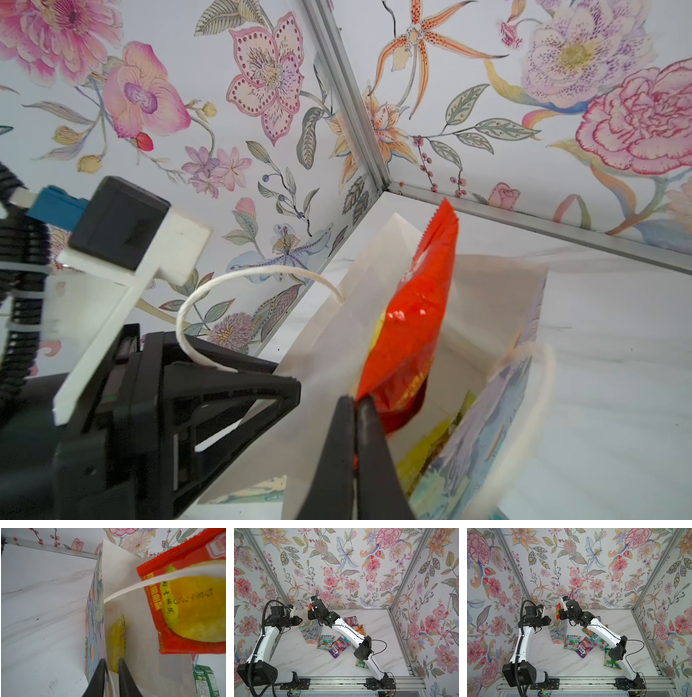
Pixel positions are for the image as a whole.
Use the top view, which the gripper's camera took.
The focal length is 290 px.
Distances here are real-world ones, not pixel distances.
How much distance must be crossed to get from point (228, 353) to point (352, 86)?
50.2 cm

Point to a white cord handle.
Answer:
[246,272]

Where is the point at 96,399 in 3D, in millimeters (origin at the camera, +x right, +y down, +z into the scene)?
(-105, 55, 128)

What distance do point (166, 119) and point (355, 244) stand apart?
366 mm

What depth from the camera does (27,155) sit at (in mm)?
309

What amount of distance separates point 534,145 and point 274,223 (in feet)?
1.450

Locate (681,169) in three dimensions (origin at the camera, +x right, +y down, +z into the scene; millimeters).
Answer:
(390, -98, 324)

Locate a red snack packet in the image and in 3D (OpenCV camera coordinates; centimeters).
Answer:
[416, 324], at (2.4, 2.1, 10.1)

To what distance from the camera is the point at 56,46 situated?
29.5cm

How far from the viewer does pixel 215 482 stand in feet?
0.535

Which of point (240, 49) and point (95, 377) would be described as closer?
point (95, 377)

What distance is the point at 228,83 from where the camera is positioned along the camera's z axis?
1.359ft

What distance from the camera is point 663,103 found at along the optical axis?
0.292m

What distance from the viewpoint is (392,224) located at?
0.731 ft

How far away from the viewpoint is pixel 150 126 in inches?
14.60

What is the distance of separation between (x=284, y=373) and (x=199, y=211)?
0.343m

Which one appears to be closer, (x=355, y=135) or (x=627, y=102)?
(x=627, y=102)

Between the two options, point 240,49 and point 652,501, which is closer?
point 652,501

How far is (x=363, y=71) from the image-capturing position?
1.647 ft
